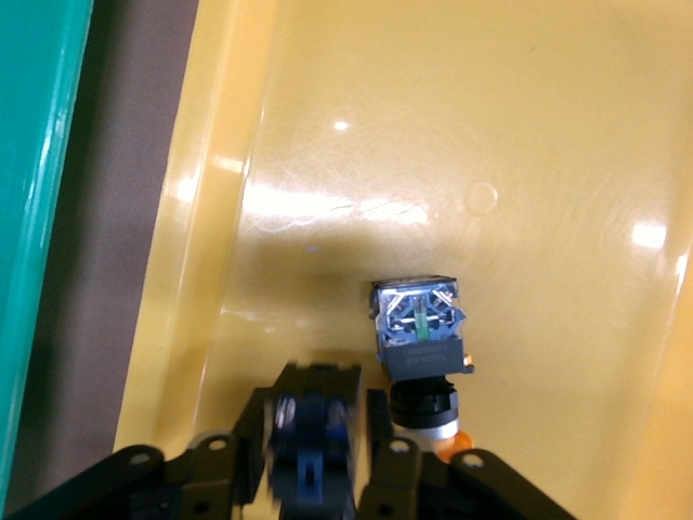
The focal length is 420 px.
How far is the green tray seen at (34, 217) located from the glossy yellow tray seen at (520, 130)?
It's about 211 millimeters.

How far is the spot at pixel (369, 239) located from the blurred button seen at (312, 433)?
It's about 94 millimeters.

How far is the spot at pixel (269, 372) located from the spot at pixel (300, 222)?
It's about 71 millimeters.

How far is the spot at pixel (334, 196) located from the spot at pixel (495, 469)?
It's about 127 millimeters.

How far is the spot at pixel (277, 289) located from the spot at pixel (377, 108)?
It's about 94 millimeters.

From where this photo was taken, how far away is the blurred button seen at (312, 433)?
127 millimeters or so.

